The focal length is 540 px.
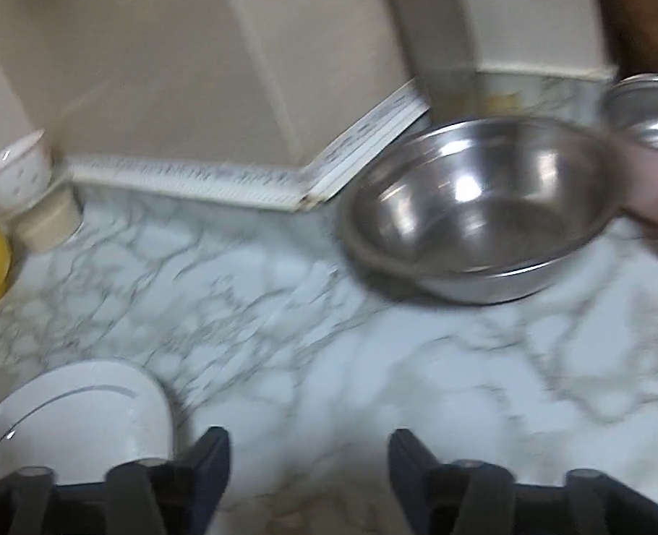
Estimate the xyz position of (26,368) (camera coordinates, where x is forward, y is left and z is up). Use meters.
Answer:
(0.426, 0.273, -0.086)

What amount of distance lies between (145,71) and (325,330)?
0.25 m

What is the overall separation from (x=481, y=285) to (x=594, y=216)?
0.295ft

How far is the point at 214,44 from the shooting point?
1.094ft

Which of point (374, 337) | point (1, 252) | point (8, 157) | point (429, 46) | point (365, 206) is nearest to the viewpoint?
point (374, 337)

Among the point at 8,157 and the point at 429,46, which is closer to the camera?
the point at 429,46

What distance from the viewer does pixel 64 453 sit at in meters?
0.31

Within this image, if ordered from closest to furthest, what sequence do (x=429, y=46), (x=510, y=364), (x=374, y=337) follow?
1. (x=510, y=364)
2. (x=374, y=337)
3. (x=429, y=46)

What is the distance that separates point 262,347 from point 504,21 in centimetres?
36.1

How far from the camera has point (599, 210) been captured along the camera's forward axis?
0.29m

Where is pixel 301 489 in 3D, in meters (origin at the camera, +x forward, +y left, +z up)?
(0.262, 0.014, -0.115)

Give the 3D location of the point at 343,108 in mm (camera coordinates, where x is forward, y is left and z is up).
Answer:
(391, -11, 118)

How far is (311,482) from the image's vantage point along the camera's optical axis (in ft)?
0.87

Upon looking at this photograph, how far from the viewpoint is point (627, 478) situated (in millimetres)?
211

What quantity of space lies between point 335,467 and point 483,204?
22.2 centimetres

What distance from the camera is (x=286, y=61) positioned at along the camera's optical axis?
0.34 metres

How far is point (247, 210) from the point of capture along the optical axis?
417mm

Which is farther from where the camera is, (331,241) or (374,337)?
(331,241)

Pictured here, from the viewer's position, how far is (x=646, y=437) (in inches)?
8.79

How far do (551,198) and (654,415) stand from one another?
0.18 metres

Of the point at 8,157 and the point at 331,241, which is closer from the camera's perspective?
the point at 331,241

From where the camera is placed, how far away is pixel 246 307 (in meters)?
0.39

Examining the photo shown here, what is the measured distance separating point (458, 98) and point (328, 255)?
0.644 ft
